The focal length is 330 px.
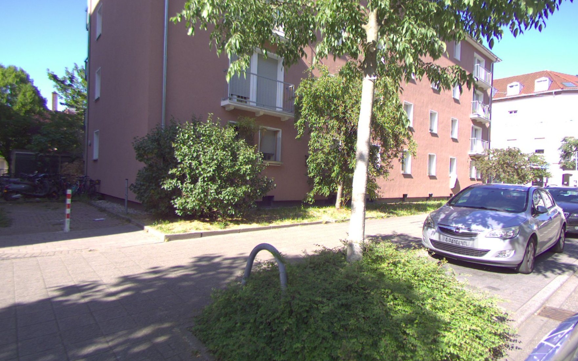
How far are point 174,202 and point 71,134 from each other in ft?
57.1

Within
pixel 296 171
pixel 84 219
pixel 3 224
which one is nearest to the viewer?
pixel 3 224

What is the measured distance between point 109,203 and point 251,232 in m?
7.58

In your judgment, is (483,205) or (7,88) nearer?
(483,205)

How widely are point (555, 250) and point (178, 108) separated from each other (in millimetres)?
10616

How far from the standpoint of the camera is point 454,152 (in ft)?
77.2

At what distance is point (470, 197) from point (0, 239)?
30.8 feet

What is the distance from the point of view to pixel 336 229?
29.1ft

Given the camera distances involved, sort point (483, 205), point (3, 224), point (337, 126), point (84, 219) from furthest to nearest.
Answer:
point (337, 126) > point (84, 219) > point (3, 224) > point (483, 205)

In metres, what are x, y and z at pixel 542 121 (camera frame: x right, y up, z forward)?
(29.68, 6.62, 38.00)

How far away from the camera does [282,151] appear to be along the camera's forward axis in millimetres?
13000

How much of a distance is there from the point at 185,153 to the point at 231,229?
7.31ft

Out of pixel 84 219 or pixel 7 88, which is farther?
pixel 7 88

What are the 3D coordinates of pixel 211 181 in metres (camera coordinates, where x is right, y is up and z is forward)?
(-2.31, -0.04, 9.77)

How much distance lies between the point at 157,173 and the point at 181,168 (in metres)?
0.71

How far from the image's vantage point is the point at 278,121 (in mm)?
12924

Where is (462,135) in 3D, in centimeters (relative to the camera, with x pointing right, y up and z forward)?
(1304, 329, 2445)

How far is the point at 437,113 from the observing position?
21955 millimetres

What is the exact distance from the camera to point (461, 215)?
581 centimetres

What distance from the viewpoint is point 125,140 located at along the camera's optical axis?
11.6m

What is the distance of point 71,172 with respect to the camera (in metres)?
17.8

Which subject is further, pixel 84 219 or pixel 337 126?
pixel 337 126

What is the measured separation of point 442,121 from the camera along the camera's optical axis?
22.2 metres
